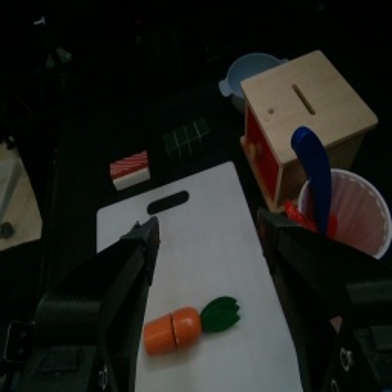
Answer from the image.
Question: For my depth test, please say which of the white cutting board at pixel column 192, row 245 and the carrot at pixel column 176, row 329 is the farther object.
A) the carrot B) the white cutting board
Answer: B) the white cutting board

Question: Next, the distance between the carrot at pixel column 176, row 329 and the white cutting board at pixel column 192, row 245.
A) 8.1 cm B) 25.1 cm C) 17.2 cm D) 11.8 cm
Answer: D) 11.8 cm

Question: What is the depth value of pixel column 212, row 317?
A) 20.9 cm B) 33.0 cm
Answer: B) 33.0 cm

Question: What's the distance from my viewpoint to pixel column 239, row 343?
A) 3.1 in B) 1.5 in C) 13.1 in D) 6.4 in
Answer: C) 13.1 in

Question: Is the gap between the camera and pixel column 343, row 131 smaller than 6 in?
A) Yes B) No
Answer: B) No

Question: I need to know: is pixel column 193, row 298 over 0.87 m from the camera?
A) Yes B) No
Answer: B) No

